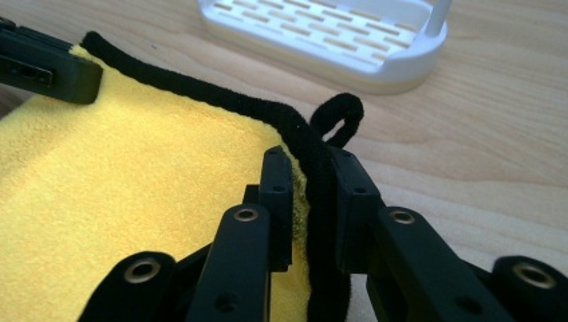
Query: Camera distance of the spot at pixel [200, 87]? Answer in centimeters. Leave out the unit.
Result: 13.4
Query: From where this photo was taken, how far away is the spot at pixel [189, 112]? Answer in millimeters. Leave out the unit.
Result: 136
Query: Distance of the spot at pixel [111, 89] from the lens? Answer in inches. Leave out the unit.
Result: 6.0
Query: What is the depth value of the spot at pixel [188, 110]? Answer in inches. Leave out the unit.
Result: 5.4
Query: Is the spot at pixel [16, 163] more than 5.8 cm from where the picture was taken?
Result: Yes
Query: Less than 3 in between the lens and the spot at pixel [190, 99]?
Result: No
